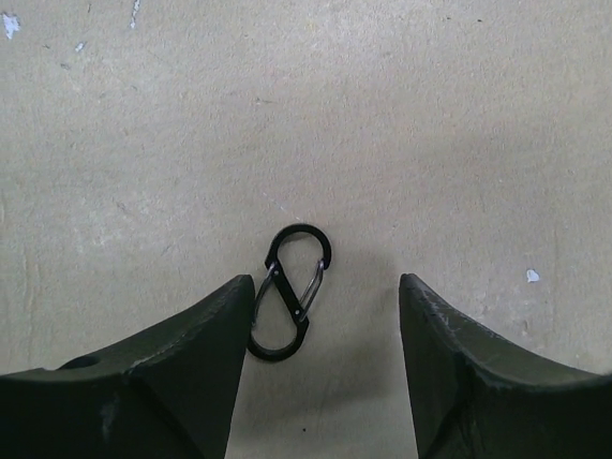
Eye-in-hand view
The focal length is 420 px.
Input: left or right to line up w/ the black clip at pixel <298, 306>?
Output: left
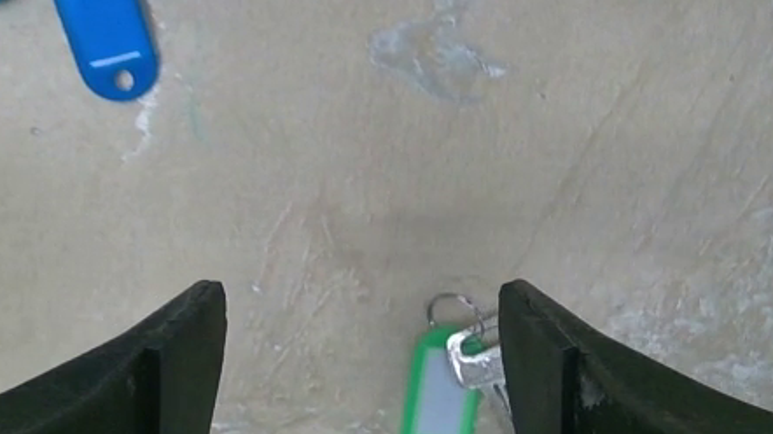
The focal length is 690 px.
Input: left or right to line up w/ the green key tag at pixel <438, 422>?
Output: right
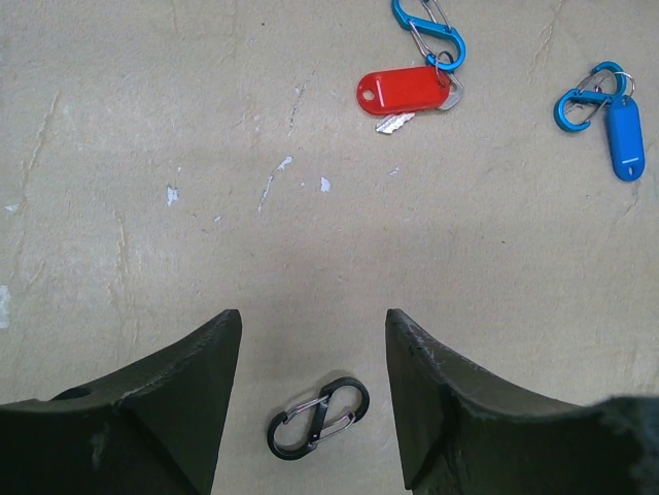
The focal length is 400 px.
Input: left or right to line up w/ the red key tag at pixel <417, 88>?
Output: right
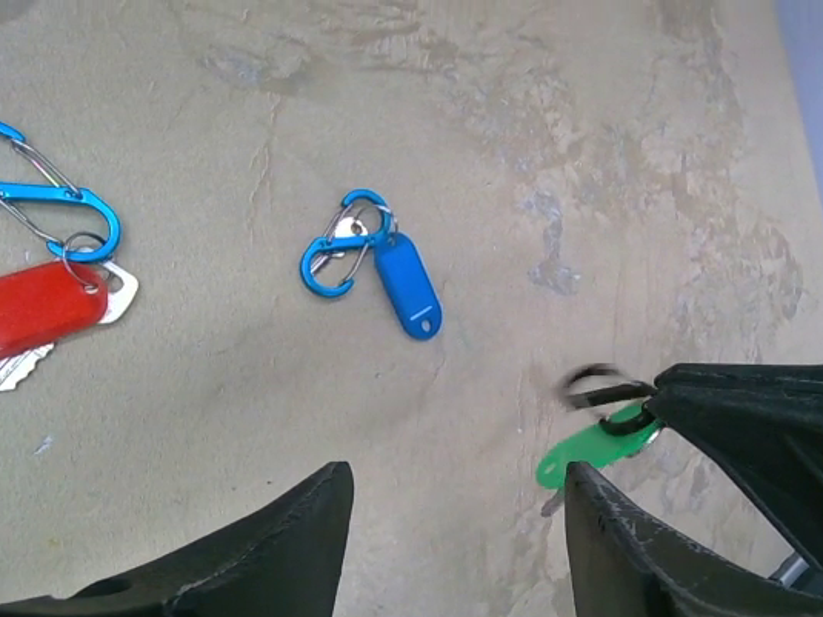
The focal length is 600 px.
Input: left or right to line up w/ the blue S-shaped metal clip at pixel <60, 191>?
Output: left
